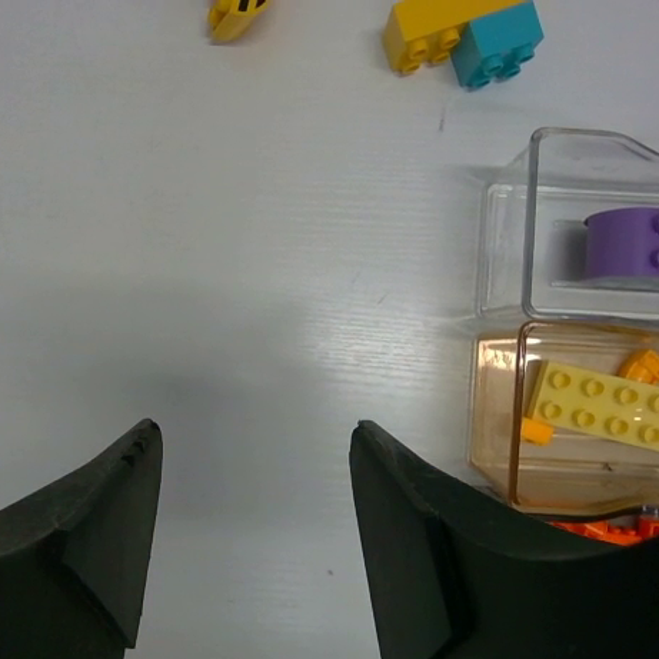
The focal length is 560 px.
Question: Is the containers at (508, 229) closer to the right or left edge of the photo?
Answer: right

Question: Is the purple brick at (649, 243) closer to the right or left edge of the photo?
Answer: right

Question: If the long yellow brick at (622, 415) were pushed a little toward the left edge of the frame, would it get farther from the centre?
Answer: no

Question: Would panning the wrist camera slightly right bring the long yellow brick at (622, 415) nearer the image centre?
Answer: yes

